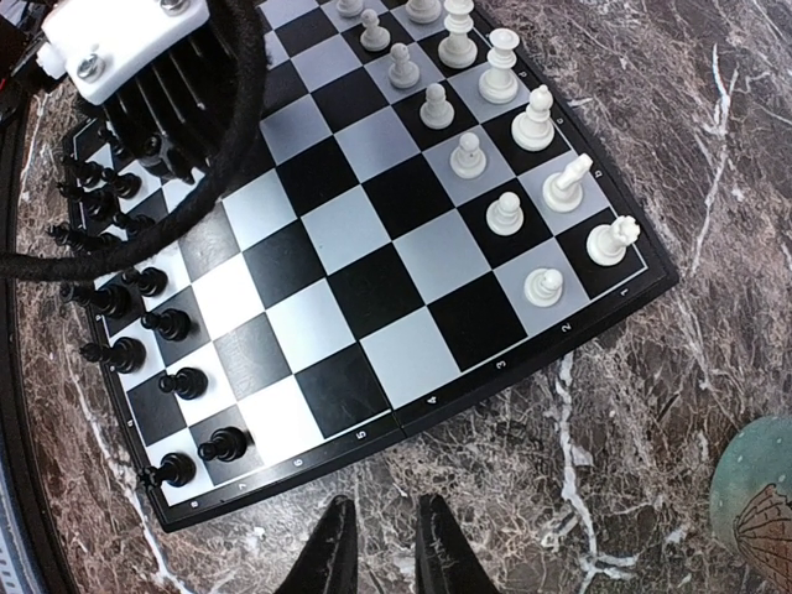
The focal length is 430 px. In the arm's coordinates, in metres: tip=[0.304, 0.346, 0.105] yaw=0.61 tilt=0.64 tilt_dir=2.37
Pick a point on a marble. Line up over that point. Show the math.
Marble: pixel (573, 477)
Going straight down, the gripper lands at: (414, 448)
Offset right in the picture ≈ 0.074 m
Offset up in the picture ≈ -0.016 m
Picture right, in the arm's axes = (cos(yaw), sin(yaw)) = (cos(0.61), sin(0.61)) = (0.820, 0.573)
Picture up, in the arm's axes = (-sin(yaw), cos(yaw)) = (-0.573, 0.820)
Move = offset right · picture right + offset up · picture up = 0.074 · (0.820, 0.573) + (-0.016) · (-0.573, 0.820) = (0.070, 0.029) m
New position = tip + move = (0.304, 0.346) + (0.070, 0.029) = (0.374, 0.375) m
Length of the move = √(0.070² + 0.029²) = 0.076 m
Lined up already (within 0.02 m)? 0.076 ≥ 0.02, so no
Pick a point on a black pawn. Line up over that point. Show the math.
Black pawn: pixel (227, 446)
Going straight down, the gripper lands at: (414, 448)
Offset right in the picture ≈ -0.080 m
Offset up in the picture ≈ 0.000 m
Picture right, in the arm's axes = (cos(yaw), sin(yaw)) = (cos(0.61), sin(0.61)) = (0.820, 0.573)
Picture up, in the arm's axes = (-sin(yaw), cos(yaw)) = (-0.573, 0.820)
Move = offset right · picture right + offset up · picture up = -0.080 · (0.820, 0.573) + 0.000 · (-0.573, 0.820) = (-0.066, -0.046) m
New position = tip + move = (0.304, 0.346) + (-0.066, -0.046) = (0.238, 0.300) m
Length of the move = √((-0.066)² + (-0.046)²) = 0.080 m
Lined up already (within 0.02 m)? 0.080 ≥ 0.02, so no
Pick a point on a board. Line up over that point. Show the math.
Board: pixel (348, 287)
Going straight down, the gripper lands at: (414, 448)
Offset right in the picture ≈ -0.026 m
Offset up in the picture ≈ 0.071 m
Picture right, in the arm's axes = (cos(yaw), sin(yaw)) = (cos(0.61), sin(0.61)) = (0.820, 0.573)
Picture up, in the arm's axes = (-sin(yaw), cos(yaw)) = (-0.573, 0.820)
Move = offset right · picture right + offset up · picture up = -0.026 · (0.820, 0.573) + 0.071 · (-0.573, 0.820) = (-0.062, 0.043) m
New position = tip + move = (0.304, 0.346) + (-0.062, 0.043) = (0.242, 0.389) m
Length of the move = √((-0.062)² + 0.043²) = 0.075 m
Lined up already (within 0.02 m)? 0.075 ≥ 0.02, so no
